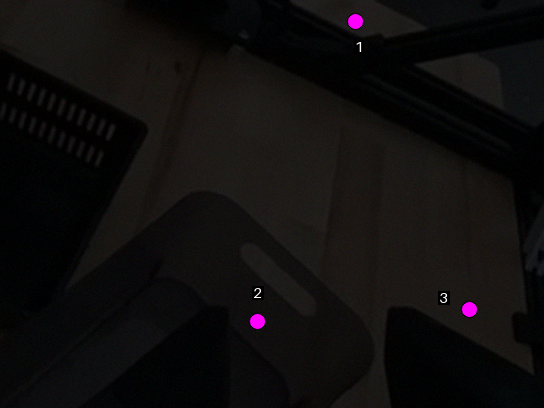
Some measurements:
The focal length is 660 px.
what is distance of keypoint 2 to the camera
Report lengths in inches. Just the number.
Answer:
16.9
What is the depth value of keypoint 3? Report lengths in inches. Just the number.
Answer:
21.0
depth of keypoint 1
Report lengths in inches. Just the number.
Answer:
27.1
